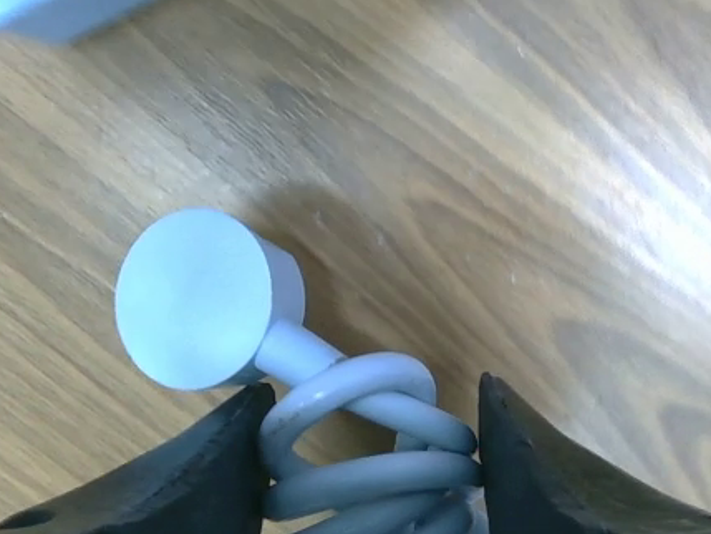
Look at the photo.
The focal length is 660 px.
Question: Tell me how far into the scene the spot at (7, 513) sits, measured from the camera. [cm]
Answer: It's 19.7 cm away.

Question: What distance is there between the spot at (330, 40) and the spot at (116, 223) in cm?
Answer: About 7.3 cm apart.

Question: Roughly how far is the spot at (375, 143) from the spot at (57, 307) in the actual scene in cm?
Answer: Close to 9.8 cm.

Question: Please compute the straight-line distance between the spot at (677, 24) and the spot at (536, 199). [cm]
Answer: Close to 5.1 cm.

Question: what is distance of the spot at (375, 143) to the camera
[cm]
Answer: The camera is 16.4 cm from the spot at (375, 143).

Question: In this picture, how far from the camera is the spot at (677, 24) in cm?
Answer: Approximately 15.0 cm.

